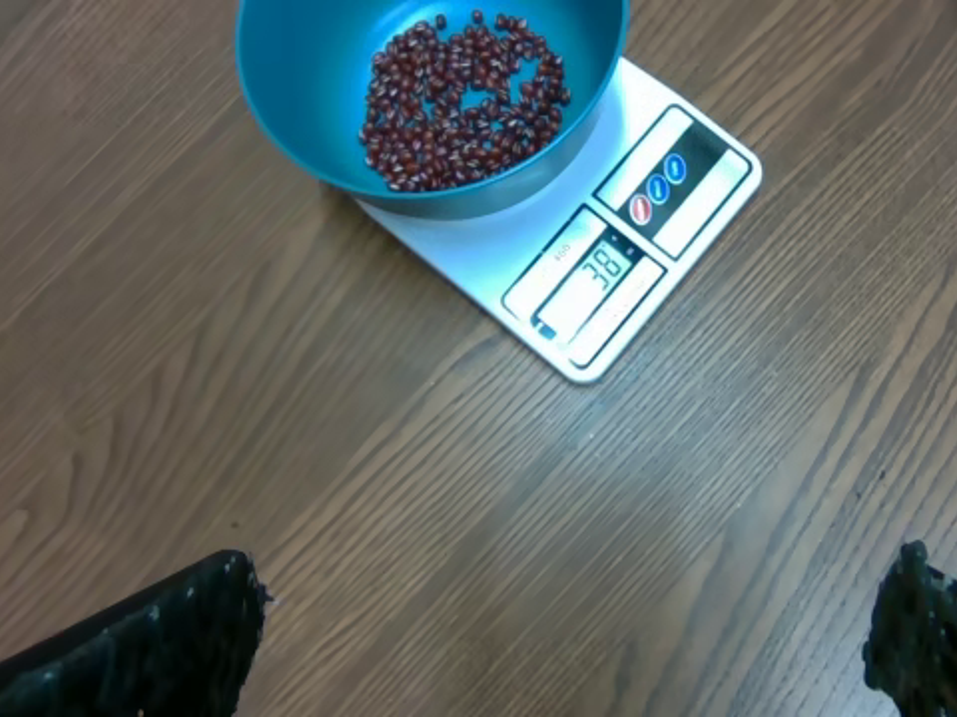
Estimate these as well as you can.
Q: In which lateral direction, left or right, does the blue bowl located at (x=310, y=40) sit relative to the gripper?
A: Left
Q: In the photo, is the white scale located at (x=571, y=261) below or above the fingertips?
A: Above
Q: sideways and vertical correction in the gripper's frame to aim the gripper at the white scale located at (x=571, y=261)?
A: 0.1 inches left, 1.1 inches down
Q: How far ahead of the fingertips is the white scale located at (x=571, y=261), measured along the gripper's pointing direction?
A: ~9.7 inches
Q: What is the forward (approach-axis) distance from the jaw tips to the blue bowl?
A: ~10.8 inches
